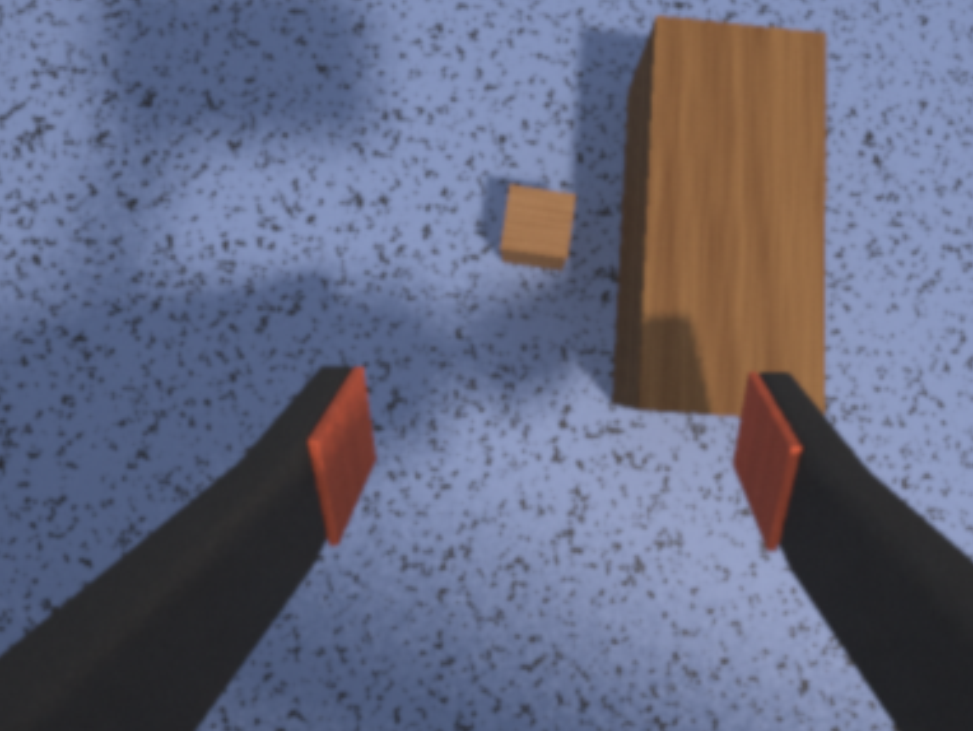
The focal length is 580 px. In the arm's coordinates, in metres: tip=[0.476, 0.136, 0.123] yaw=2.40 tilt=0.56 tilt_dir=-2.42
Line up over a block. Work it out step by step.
Block: at (538, 227)
Going straight down, the gripper lands at: (542, 404)
Offset right in the image ≈ -0.002 m
Offset up in the image ≈ 0.050 m
Image right, in the arm's axes = (cos(yaw), sin(yaw)) = (cos(2.40), sin(2.40)) = (-0.737, 0.675)
Image up, in the arm's axes = (-sin(yaw), cos(yaw)) = (-0.675, -0.737)
Move = offset right × image right + offset up × image up = -0.002 × (-0.737, 0.675) + 0.050 × (-0.675, -0.737) = (-0.032, -0.038) m
Goal = tip + move = (0.476, 0.136) + (-0.032, -0.038) = (0.444, 0.098) m
Length of the move = √((-0.032)² + (-0.038)²) = 0.050 m
Lined up to begin with (within 0.02 m)? 0.050 ≥ 0.02, so no
